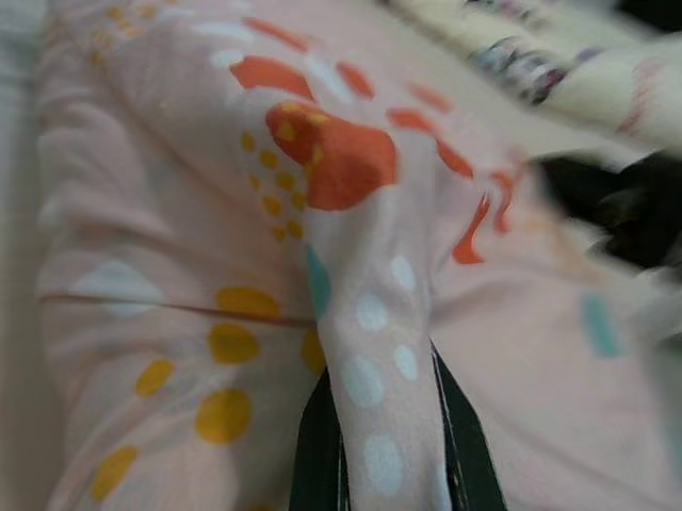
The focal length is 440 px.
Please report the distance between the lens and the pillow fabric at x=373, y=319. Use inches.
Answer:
about 2.8 in
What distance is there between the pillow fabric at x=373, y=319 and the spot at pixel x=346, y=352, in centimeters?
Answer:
about 0.7 cm
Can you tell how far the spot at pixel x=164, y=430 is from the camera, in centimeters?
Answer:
about 8.9 cm
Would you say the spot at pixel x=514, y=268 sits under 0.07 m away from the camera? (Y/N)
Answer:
N
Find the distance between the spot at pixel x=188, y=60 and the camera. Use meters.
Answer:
about 0.130 m
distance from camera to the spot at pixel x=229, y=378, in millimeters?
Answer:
about 98 mm
